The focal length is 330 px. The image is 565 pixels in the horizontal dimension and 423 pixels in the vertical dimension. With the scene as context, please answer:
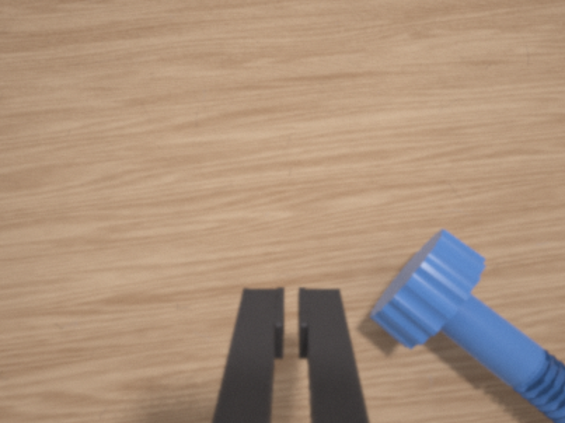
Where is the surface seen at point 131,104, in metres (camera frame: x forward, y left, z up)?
(0.209, 0.094, 0.066)

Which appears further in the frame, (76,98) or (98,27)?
(98,27)

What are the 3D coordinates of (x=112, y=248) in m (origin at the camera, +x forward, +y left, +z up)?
(0.171, 0.086, -0.019)

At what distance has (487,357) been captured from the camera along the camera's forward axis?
0.395 feet

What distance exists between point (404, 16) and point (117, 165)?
219 millimetres

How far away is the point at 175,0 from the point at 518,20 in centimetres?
24.6

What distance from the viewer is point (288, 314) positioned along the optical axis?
0.511 ft

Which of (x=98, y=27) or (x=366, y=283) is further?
(x=98, y=27)

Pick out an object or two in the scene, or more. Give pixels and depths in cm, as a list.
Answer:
- bolt [506, 352]: 11.7 cm

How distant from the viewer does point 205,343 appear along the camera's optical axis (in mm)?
151

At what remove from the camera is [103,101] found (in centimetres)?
21.0

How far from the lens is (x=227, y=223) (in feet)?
0.57

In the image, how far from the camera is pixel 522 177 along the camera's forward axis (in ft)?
0.60

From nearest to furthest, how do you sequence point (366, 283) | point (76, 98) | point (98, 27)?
point (366, 283), point (76, 98), point (98, 27)

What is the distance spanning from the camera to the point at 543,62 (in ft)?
0.71

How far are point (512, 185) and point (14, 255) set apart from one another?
26.5cm

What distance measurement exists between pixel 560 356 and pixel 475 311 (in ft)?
0.21

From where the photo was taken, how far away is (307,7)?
0.24m
